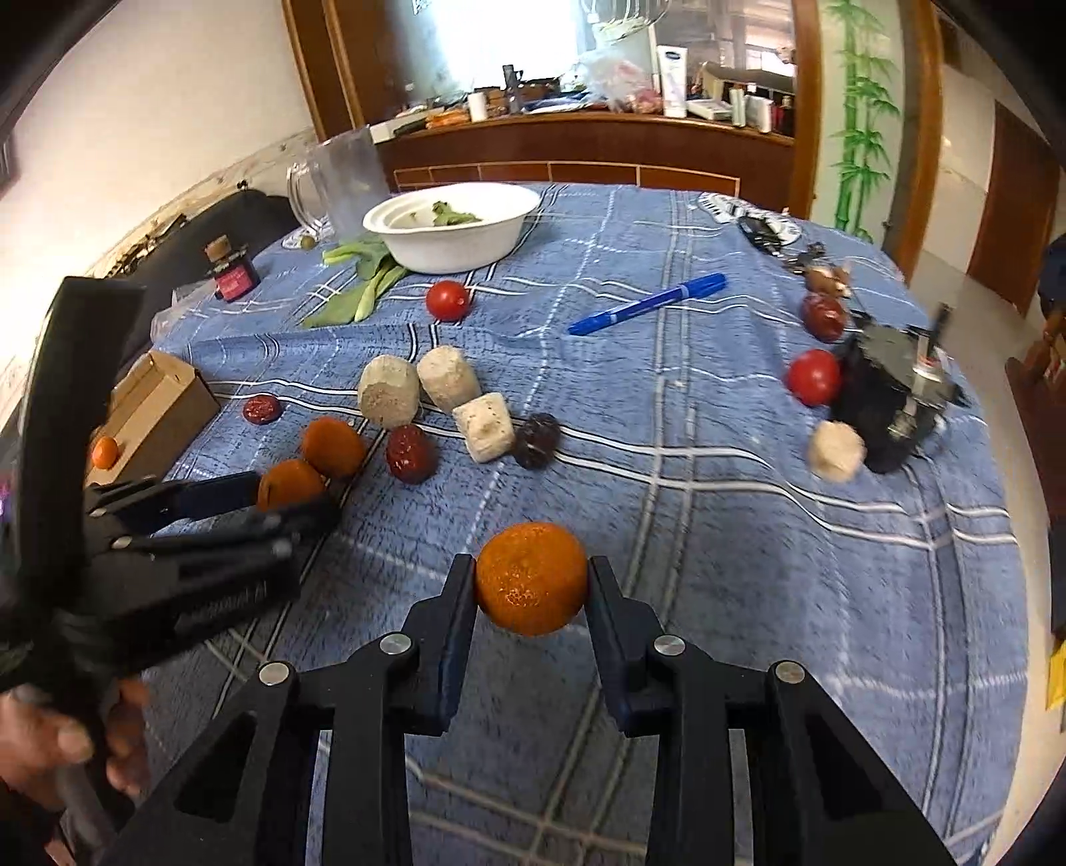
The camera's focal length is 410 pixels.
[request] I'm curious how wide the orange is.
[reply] 30 mm
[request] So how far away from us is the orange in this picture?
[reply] 104 mm
